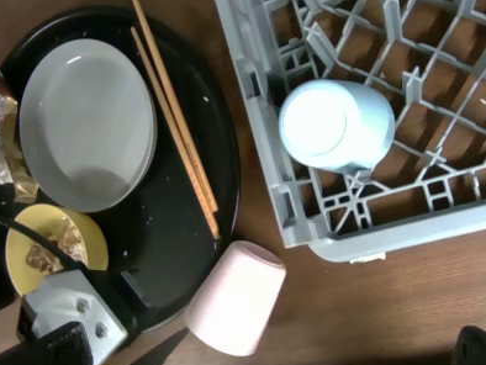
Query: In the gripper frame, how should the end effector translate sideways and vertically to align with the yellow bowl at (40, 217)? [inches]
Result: 10.2 to the left, 5.3 down
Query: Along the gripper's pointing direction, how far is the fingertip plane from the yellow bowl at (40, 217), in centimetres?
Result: 33.0
